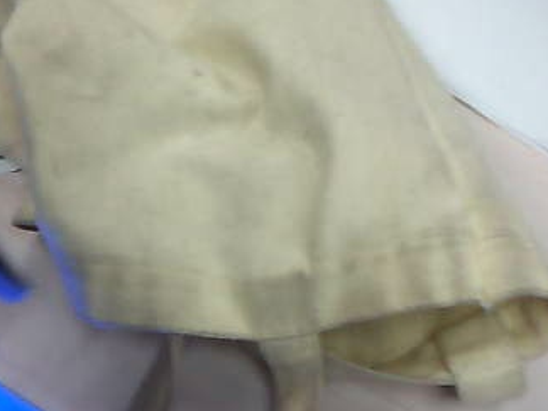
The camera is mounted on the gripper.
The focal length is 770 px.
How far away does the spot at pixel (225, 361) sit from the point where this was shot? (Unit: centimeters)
36.8cm

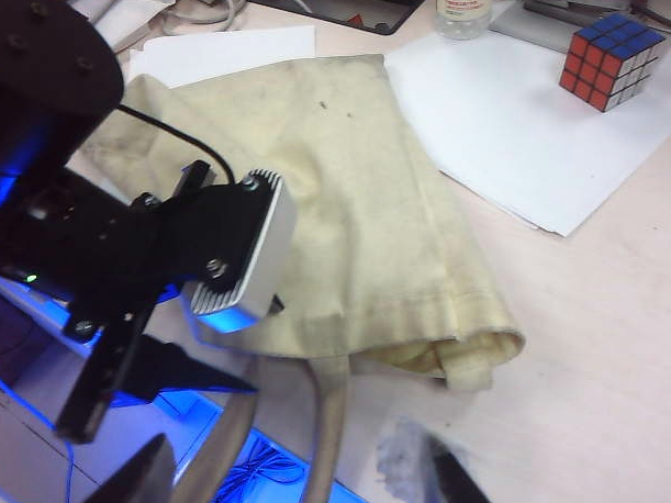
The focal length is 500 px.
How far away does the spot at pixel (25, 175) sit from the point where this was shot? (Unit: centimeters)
19.2cm

